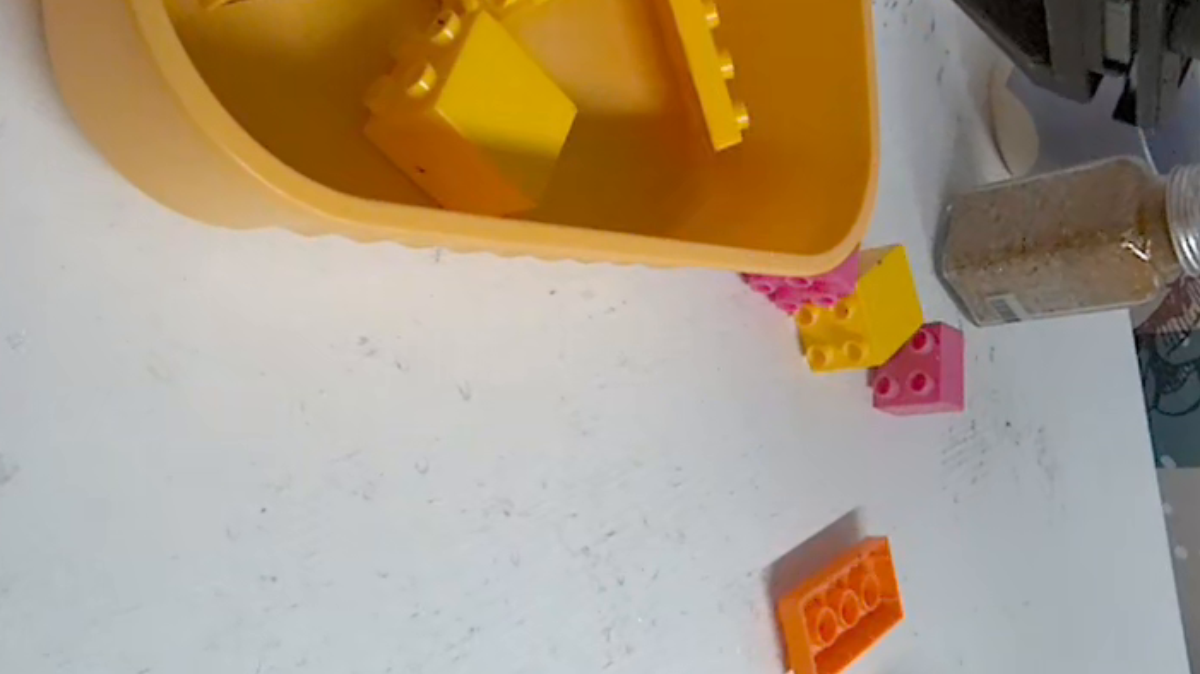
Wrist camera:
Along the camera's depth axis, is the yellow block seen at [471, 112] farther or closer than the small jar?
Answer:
closer
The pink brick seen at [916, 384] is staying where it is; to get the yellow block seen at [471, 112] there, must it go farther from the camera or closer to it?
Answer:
farther
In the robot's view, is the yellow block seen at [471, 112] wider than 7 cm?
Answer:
No.
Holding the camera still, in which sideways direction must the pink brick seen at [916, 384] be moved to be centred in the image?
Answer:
left
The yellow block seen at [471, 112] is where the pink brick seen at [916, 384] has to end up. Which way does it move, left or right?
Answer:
left
